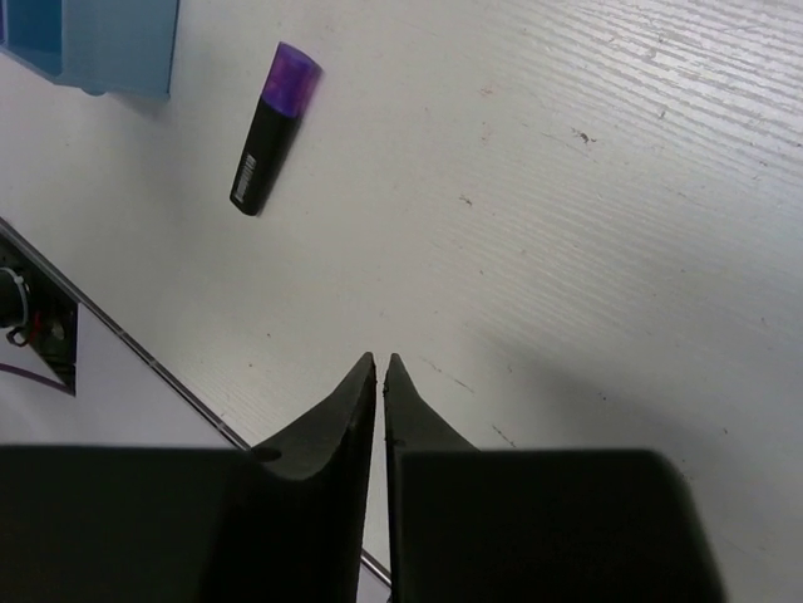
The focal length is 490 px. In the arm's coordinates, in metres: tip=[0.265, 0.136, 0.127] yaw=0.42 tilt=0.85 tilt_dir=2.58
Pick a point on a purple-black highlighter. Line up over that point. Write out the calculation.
Purple-black highlighter: pixel (294, 76)
Spot straight below the gripper: (515, 302)
Offset right in the picture ≈ -0.128 m
Offset up in the picture ≈ 0.118 m
Picture right, in the arm's axes = (cos(yaw), sin(yaw)) = (cos(0.42), sin(0.42)) = (0.913, 0.408)
Picture up, in the arm's axes = (-sin(yaw), cos(yaw)) = (-0.408, 0.913)
Move = offset right × picture right + offset up × picture up = -0.128 × (0.913, 0.408) + 0.118 × (-0.408, 0.913) = (-0.165, 0.056) m
Target = tip + move = (0.265, 0.136) + (-0.165, 0.056) = (0.100, 0.192) m
Distance to move = √((-0.165)² + 0.056²) = 0.174 m
Lined up before the move (within 0.02 m)? 0.174 ≥ 0.02, so no
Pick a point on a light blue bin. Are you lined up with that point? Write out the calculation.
Light blue bin: pixel (98, 47)
Spot straight below the gripper: (515, 302)
Offset right in the picture ≈ -0.256 m
Offset up in the picture ≈ 0.141 m
Picture right, in the arm's axes = (cos(yaw), sin(yaw)) = (cos(0.42), sin(0.42)) = (0.913, 0.408)
Picture up, in the arm's axes = (-sin(yaw), cos(yaw)) = (-0.408, 0.913)
Move = offset right × picture right + offset up × picture up = -0.256 × (0.913, 0.408) + 0.141 × (-0.408, 0.913) = (-0.291, 0.024) m
Target = tip + move = (0.265, 0.136) + (-0.291, 0.024) = (-0.026, 0.160) m
Distance to move = √((-0.291)² + 0.024²) = 0.292 m
Lined up (within 0.02 m)? 0.292 ≥ 0.02, so no
